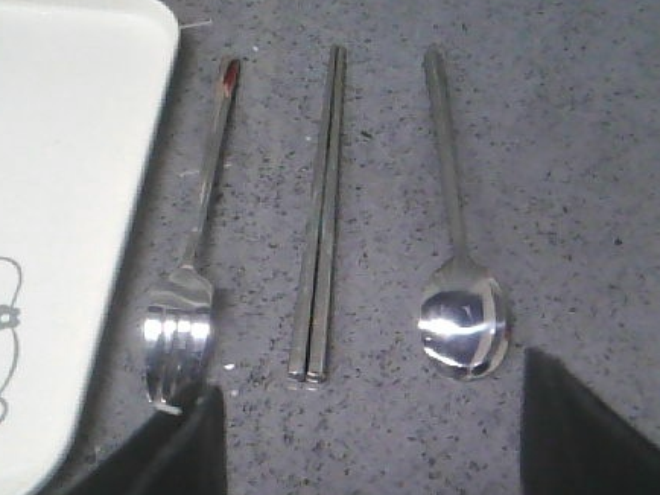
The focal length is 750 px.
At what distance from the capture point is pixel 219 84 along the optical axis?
0.371 meters

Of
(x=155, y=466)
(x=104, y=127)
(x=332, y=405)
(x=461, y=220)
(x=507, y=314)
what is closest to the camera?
(x=155, y=466)

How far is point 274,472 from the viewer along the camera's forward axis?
269mm

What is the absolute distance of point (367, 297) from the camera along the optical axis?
1.014ft

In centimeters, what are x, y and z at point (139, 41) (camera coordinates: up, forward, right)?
(10.5, 38.5, -9.7)

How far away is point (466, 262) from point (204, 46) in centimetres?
18.0

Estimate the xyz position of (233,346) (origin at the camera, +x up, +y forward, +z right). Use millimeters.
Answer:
(-39, 296, -38)

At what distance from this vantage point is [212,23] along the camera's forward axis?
15.69 inches

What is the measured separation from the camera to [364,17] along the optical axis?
406 millimetres

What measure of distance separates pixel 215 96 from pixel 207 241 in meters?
0.085

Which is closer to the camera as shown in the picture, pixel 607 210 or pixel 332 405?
pixel 332 405

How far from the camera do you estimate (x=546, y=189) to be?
34.2cm

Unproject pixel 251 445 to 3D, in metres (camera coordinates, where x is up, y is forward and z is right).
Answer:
(-0.071, 0.275, -0.028)

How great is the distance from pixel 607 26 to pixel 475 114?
0.106 metres

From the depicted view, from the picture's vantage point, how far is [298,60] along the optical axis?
386mm

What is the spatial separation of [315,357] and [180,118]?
142mm

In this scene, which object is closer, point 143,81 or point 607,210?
point 607,210

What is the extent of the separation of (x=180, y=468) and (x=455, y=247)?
24.2cm

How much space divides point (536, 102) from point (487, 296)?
120mm

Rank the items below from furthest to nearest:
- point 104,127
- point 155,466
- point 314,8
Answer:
point 314,8 → point 104,127 → point 155,466

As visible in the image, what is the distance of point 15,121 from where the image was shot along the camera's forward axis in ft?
1.163

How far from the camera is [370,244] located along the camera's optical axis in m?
0.324
